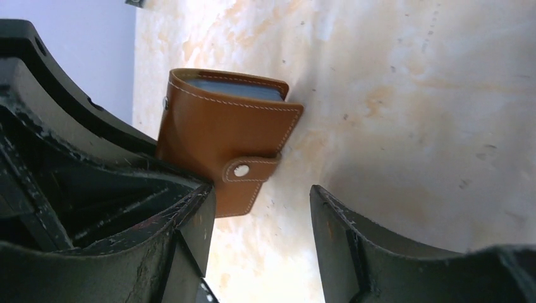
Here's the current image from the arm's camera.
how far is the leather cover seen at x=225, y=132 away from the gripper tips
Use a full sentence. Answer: The leather cover seen at x=225, y=132 is located 3.8 centimetres from the end effector's fingertips.
